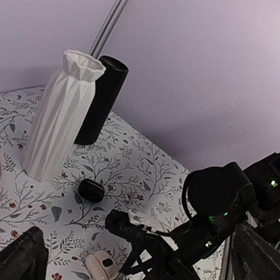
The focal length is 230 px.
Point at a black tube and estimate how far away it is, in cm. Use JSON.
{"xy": [101, 98], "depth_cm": 49.5}
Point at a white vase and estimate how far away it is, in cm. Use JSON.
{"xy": [59, 112], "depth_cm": 32.8}
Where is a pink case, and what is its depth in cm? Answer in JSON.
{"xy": [102, 266], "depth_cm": 32.5}
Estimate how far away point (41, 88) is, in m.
0.665
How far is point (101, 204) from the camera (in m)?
0.439
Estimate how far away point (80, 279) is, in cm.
28.8
